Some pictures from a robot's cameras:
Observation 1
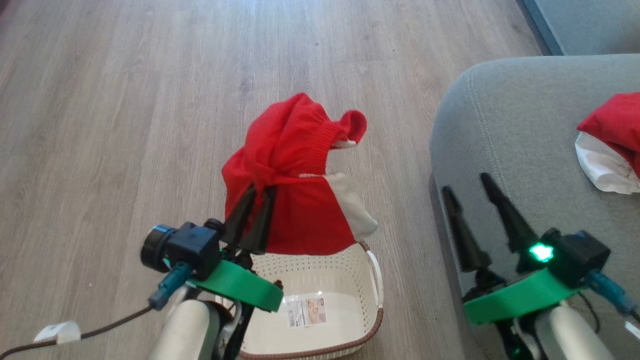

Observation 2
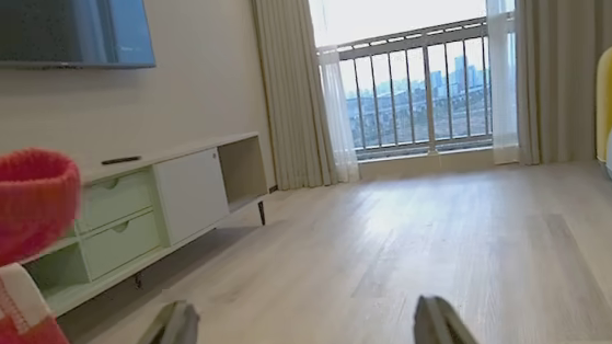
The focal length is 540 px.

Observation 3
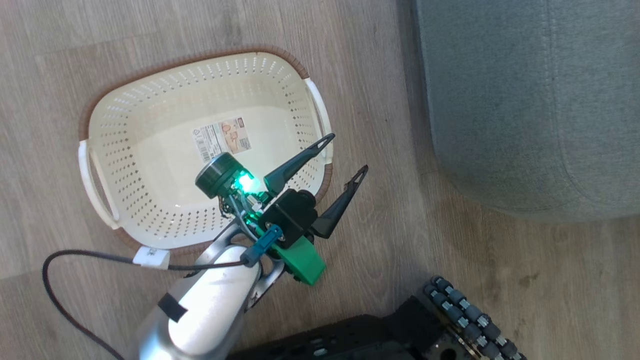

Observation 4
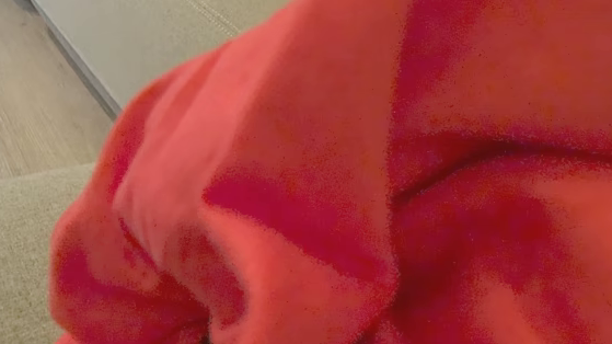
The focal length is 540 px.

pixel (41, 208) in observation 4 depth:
0.3 m
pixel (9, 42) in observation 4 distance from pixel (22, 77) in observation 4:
0.2 m
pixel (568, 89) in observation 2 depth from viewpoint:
3.3 m
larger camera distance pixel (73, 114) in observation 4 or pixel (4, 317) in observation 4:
pixel (73, 114) in observation 4
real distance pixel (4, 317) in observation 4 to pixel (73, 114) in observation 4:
0.9 m
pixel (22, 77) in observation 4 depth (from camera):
1.1 m
